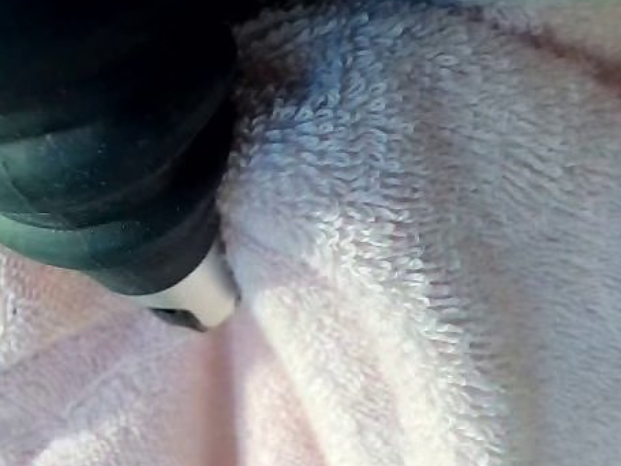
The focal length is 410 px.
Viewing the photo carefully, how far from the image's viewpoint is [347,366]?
8.2cm

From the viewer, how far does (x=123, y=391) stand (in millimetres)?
91

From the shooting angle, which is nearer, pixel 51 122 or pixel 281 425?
pixel 51 122

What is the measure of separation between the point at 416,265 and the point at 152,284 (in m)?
0.041

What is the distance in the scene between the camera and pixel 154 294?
68mm

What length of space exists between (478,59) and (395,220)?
2.7cm

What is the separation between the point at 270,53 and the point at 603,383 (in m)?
0.092

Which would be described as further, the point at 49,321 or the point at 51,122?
the point at 49,321

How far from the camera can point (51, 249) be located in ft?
0.183

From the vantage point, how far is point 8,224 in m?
0.055

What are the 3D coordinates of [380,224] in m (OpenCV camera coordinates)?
(0.010, -0.001, 0.062)

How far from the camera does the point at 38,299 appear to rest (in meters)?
0.070

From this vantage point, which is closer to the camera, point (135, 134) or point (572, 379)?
point (135, 134)

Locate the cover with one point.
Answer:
(423, 200)

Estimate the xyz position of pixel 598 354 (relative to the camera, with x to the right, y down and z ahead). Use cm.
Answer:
(5.6, 2.3, 8.8)

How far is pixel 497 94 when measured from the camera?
2.50 inches

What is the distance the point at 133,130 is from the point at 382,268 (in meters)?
0.041

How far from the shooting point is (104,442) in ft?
0.302
